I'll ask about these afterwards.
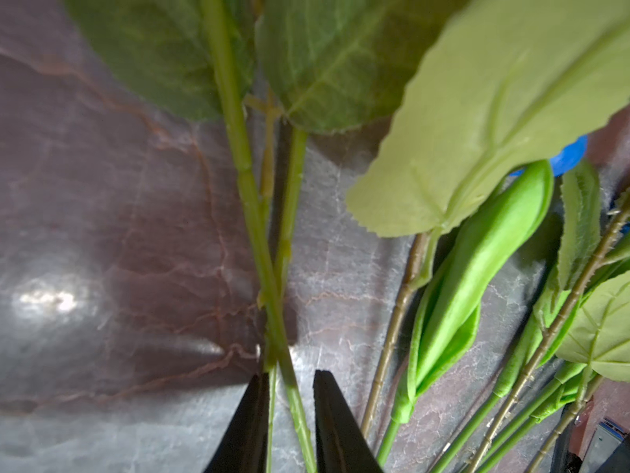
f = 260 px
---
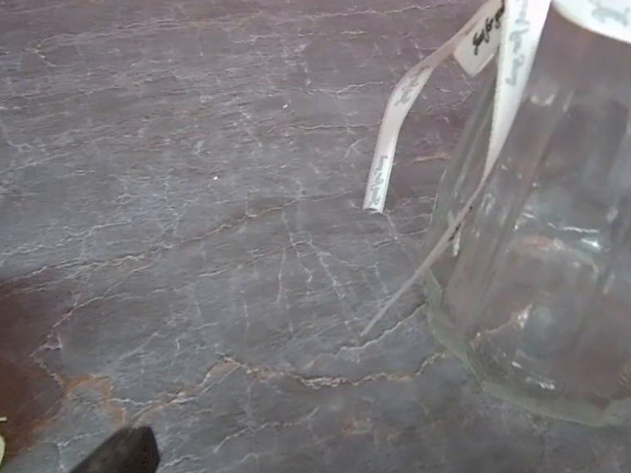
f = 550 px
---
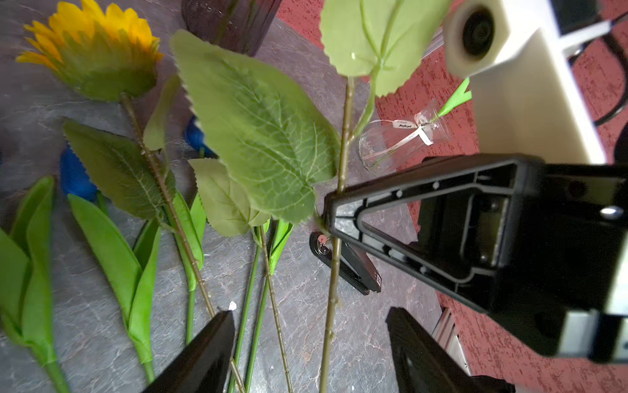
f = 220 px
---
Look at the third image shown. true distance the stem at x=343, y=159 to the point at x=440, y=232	2.5 inches
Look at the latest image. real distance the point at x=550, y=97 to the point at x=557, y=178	1.2 inches
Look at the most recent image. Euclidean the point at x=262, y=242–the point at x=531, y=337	8.6 inches
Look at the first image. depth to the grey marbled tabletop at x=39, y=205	2.2 inches
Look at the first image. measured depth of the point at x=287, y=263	3.5 inches
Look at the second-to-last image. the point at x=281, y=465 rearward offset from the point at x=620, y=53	3.5 inches
